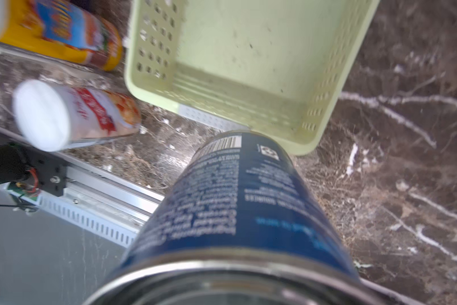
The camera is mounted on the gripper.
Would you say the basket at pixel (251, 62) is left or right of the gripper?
Confirmed: right.
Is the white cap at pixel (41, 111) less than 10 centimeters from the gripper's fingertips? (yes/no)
No
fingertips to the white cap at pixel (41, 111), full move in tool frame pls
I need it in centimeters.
You'd move 19.1 centimeters to the left, 5.3 centimeters up and 13.3 centimeters forward.
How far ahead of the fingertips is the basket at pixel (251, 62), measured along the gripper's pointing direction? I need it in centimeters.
The basket at pixel (251, 62) is 22.4 centimeters ahead.
